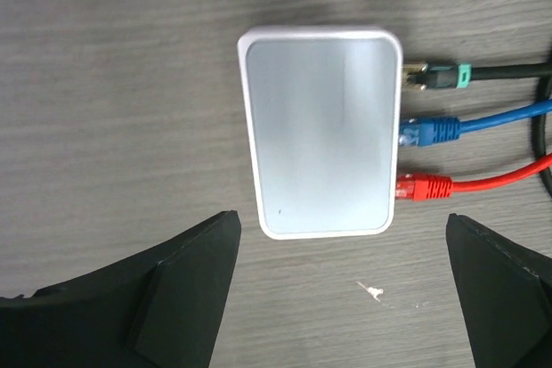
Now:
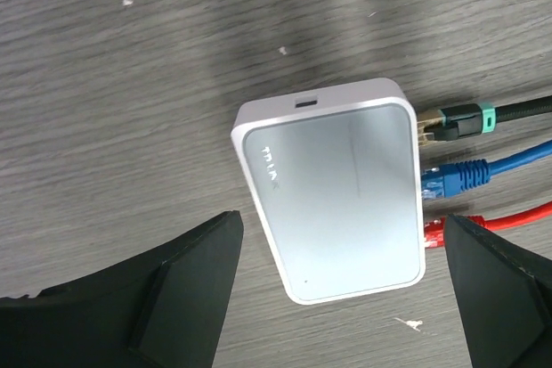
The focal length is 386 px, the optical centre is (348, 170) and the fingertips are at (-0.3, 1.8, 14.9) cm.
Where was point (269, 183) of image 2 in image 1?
[263, 99]
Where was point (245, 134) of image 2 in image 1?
[249, 45]
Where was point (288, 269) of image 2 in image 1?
[264, 194]
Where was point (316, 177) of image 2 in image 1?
[306, 103]
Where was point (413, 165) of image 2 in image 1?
[394, 105]
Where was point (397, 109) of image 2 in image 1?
[387, 45]
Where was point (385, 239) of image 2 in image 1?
[360, 178]
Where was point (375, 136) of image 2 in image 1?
[364, 69]
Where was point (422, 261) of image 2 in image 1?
[390, 211]
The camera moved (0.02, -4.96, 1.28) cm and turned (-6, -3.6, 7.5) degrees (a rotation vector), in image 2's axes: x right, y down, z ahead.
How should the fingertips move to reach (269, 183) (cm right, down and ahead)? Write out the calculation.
In image 1: (263, 99)
Lens distortion: small
Without the rotation = (263, 99) rotated by (6, 3.6, -7.5) degrees = (275, 68)
Disparity in y = 68 - 183 = -115 px
Pixels from centre = 68 - 170 = -102 px
Depth = (focal length × move down - pixels from centre × move ahead) / disparity = (386 × (-4.96) - (-102) × 1.28) / (-115) = (-1914.56 - (-130.56)) / (-115) = -1784 / (-115) = 15.5 cm
Right of the camera = (x - centre x) × depth / focal length = (269 - 348) × 15.5 / 386 = -3.2 cm
Down from the camera = (y - centre y) × depth / focal length = (183 - 170) × 15.5 / 386 = 0.5 cm
From the fingertips = (right, down, depth) - fingertips = (-3.2, 0.5, 15.5) - (-0.3, 1.8, 14.9) = (-2.9, -1.3, 0.6) cm
Between the fingers? maybe
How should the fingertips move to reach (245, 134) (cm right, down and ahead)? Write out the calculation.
In image 1: (249, 45)
Lens distortion: small
Without the rotation = (249, 45) rotated by (6, 3.6, -7.5) degrees = (253, 14)
Disparity in y = 14 - 134 = -120 px
Pixels from centre = 14 - 170 = -156 px
Depth = (focal length × move down - pixels from centre × move ahead) / disparity = (386 × (-4.96) - (-156) × 1.28) / (-120) = (-1914.56 - (-199.68)) / (-120) = -1714.88 / (-120) = 14.3 cm
Right of the camera = (x - centre x) × depth / focal length = (245 - 348) × 14.3 / 386 = -3.8 cm
Down from the camera = (y - centre y) × depth / focal length = (134 - 170) × 14.3 / 386 = -1.3 cm
From the fingertips = (right, down, depth) - fingertips = (-3.8, -1.3, 14.3) - (-0.3, 1.8, 14.9) = (-3.5, -3.1, -0.6) cm
Between the fingers? no
